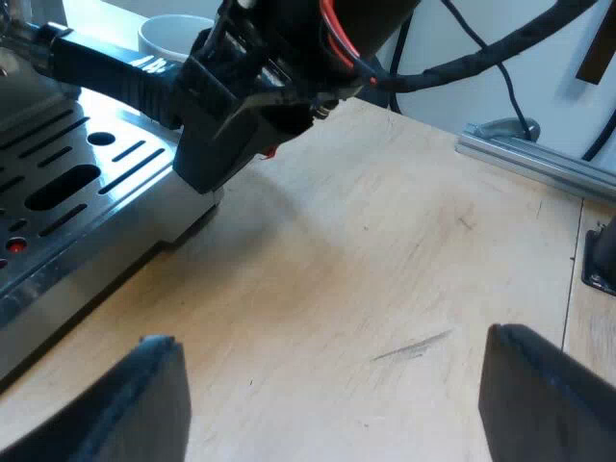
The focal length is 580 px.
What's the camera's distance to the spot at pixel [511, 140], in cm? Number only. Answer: 61.5
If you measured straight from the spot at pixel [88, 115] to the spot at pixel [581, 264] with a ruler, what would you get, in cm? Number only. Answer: 41.6
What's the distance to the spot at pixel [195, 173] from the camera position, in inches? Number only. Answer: 11.2
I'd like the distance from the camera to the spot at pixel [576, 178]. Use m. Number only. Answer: 0.580
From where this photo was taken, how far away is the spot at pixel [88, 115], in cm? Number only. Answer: 43.3
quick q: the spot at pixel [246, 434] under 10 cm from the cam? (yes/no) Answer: No.
